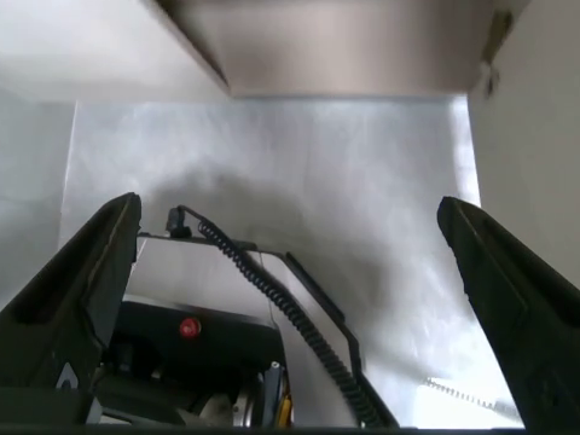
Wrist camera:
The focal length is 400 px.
Does the point at (376, 383) or the point at (203, 299) sit farther from the camera?
=> the point at (376, 383)
Please report the distance between the lens and the point at (337, 303). Roughly is fine.
=> 766 mm
What depth does the camera see the point at (187, 224) at? Roughly is fine.
=> 632 mm
Is the camera closer to the point at (373, 81) than to the point at (110, 148)? Return a boolean.
=> true
Please give distance of the point at (187, 224) from the point at (110, 148). Roughly is fine.
=> 380 mm
The point at (357, 184) is how far from the camera? Roughly is fine.
=> 766 mm
